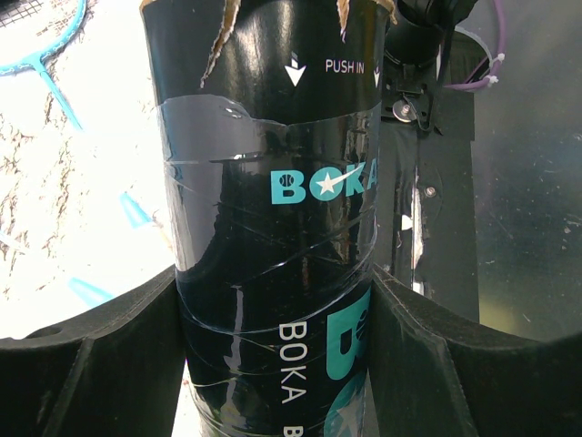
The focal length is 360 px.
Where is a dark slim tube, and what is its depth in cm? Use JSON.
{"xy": [271, 145], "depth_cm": 7.8}
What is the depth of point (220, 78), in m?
0.07
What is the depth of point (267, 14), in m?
0.07
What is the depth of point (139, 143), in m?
0.38
